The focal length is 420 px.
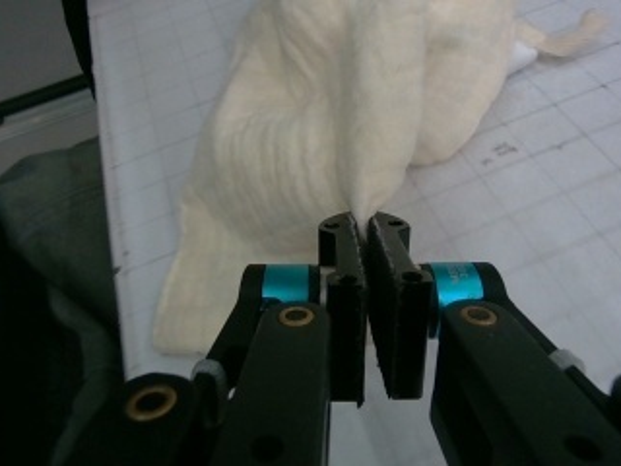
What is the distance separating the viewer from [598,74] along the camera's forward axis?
180 millimetres

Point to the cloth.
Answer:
(313,125)

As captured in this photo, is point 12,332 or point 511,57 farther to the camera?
point 12,332

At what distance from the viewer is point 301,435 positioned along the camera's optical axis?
47 millimetres

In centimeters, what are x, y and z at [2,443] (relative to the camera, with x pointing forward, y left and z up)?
(20.2, 14.7, -10.0)

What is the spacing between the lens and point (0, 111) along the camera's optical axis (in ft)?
4.174

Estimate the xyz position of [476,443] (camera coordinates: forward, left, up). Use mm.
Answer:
(60, -24, -30)

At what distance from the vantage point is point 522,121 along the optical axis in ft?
0.569

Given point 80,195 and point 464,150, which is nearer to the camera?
point 464,150

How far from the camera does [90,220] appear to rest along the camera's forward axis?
0.939 ft

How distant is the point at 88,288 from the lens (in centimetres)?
27.5

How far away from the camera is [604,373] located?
121 mm

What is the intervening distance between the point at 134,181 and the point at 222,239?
0.186ft

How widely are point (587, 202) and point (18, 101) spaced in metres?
1.554

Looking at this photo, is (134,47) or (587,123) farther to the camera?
(134,47)

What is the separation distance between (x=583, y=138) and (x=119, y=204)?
0.194 m

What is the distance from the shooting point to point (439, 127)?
166 millimetres

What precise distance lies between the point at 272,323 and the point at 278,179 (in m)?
0.092
